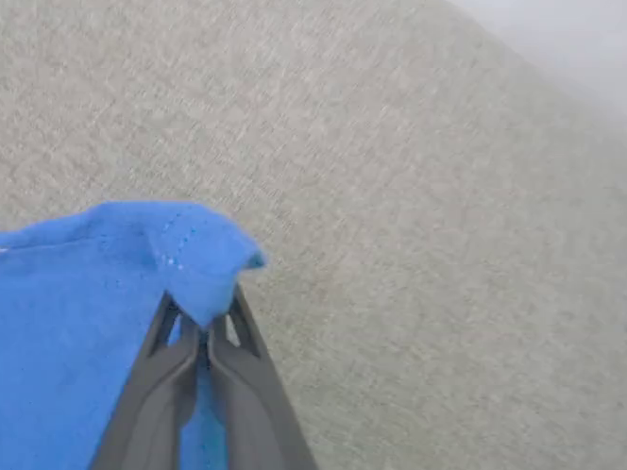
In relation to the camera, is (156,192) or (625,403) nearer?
(156,192)

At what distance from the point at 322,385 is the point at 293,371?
1.2 cm

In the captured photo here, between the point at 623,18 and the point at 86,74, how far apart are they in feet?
1.180

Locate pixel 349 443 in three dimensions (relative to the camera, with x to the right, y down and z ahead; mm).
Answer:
(12, 75, 177)

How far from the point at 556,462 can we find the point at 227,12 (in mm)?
234

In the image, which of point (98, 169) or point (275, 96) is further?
point (275, 96)

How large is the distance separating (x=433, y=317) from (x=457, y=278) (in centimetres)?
2.1

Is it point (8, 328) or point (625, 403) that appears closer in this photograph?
point (8, 328)

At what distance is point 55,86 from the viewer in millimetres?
162

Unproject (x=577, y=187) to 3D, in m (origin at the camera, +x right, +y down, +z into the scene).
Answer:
(0.127, -0.024, 0.261)

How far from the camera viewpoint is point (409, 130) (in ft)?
0.744

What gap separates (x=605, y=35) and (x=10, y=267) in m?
0.413

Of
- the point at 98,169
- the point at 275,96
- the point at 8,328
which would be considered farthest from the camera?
the point at 275,96

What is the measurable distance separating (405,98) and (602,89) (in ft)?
0.847

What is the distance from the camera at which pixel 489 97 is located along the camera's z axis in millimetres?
255

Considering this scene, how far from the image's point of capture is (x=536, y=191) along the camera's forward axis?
24.9 cm

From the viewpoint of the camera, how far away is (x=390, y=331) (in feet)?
0.638

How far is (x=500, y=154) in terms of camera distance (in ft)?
0.806

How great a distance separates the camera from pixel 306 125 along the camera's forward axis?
0.205 metres

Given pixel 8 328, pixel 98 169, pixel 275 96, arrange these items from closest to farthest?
pixel 8 328 → pixel 98 169 → pixel 275 96

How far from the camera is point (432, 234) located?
0.705ft

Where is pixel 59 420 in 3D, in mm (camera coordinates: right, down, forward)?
(-71, 53, 121)

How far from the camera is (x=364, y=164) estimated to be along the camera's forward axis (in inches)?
8.31
